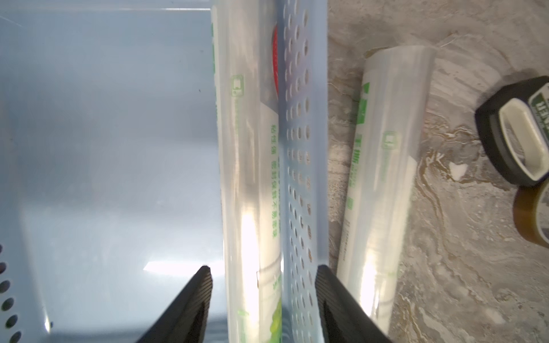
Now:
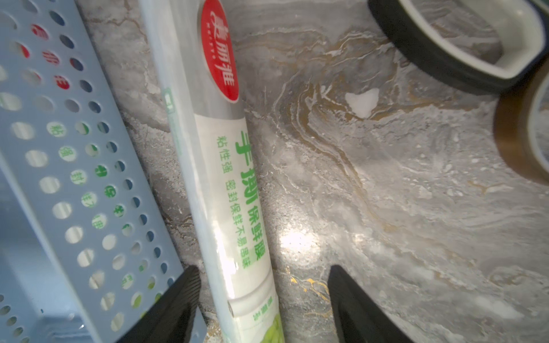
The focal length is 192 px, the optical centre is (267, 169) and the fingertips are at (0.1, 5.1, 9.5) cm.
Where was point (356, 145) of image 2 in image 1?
[447, 196]
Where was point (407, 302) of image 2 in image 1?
[449, 312]
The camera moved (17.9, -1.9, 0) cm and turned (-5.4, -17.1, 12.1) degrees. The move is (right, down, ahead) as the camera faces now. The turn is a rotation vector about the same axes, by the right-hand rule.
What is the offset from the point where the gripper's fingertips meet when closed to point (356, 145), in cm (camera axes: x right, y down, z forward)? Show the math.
Match in image 1: (447, 196)
Lens distortion: small
Without the rotation = (447, 196) rotated by (5.4, 17.1, -12.1) degrees = (604, 122)
Disparity in x = 604 - 356 = 248 px
Pixels from centre = 604 - 267 = 337 px
Depth = (focal length × move right - pixels from centre × move ahead) / disparity = (192 × 17.9 - 337 × 0) / 248 = (3436.8 - 0) / 248 = 3436.8 / 248 = 13.9 cm
Right of the camera = (x - centre x) × depth / focal length = (356 - 267) × 13.9 / 192 = 6.4 cm
Down from the camera = (y - centre y) × depth / focal length = (145 - 169) × 13.9 / 192 = -1.7 cm
Offset = (right, down, depth) - fingertips = (6.4, -1.7, 13.9) - (0.1, 5.1, 9.5) = (6.3, -6.8, 4.4) cm
Between the fingers? no
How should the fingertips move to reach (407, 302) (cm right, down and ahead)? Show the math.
Match in image 1: (449, 312)
Lens distortion: small
Without the rotation = (449, 312) rotated by (5.4, 17.1, -12.1) degrees = (626, 282)
Disparity in x = 626 - 407 = 219 px
Pixels from centre = 626 - 267 = 359 px
Depth = (focal length × move right - pixels from centre × move ahead) / disparity = (192 × 17.9 - 359 × 0) / 219 = (3436.8 - 0) / 219 = 3436.8 / 219 = 15.7 cm
Right of the camera ≈ 11.5 cm
Down from the camera ≈ 10.2 cm
Offset = (right, down, depth) - fingertips = (11.5, 10.2, 15.7) - (0.1, 5.1, 9.5) = (11.4, 5.1, 6.2) cm
Between the fingers? no
